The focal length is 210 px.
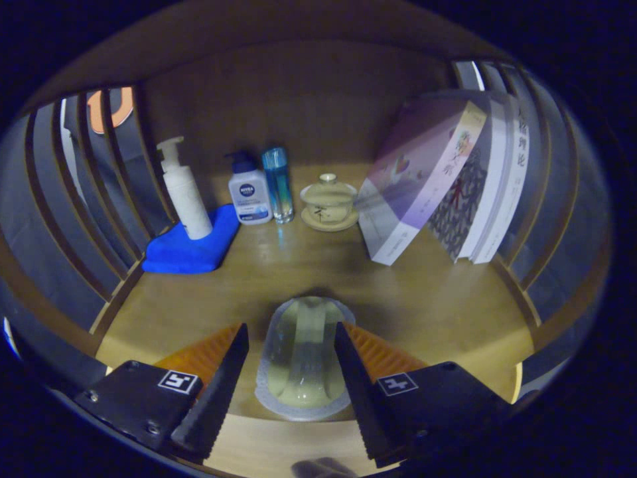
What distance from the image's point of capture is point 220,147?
0.281m

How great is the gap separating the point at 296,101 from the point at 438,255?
0.314 metres

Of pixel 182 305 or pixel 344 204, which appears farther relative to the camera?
pixel 344 204

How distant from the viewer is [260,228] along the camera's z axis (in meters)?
0.329

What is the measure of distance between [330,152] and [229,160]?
0.523 ft

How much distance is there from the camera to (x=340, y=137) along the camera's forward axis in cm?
28.3

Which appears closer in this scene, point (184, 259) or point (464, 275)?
point (464, 275)

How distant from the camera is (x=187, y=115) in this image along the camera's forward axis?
0.757 ft

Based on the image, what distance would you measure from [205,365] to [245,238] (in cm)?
24.8

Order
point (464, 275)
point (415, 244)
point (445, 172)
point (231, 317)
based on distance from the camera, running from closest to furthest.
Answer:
1. point (445, 172)
2. point (231, 317)
3. point (464, 275)
4. point (415, 244)

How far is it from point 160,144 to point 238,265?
0.720 feet

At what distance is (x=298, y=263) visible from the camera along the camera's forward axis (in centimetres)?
25.8

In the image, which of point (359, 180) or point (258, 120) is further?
point (359, 180)

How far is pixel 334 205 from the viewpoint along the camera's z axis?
0.272 meters

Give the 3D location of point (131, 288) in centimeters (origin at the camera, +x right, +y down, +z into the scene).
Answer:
(-26.6, 8.2, 20.9)

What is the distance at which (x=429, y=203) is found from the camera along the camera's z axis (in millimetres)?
195

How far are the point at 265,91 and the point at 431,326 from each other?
0.388m

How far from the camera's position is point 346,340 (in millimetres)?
116

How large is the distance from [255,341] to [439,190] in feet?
0.793

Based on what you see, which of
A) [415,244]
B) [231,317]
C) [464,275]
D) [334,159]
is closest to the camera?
[231,317]

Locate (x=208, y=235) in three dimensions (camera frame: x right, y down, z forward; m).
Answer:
(-0.164, -0.007, 0.289)

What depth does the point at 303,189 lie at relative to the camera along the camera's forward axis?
30.8cm

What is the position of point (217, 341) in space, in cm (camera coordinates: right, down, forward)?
(-5.9, 7.1, 10.3)
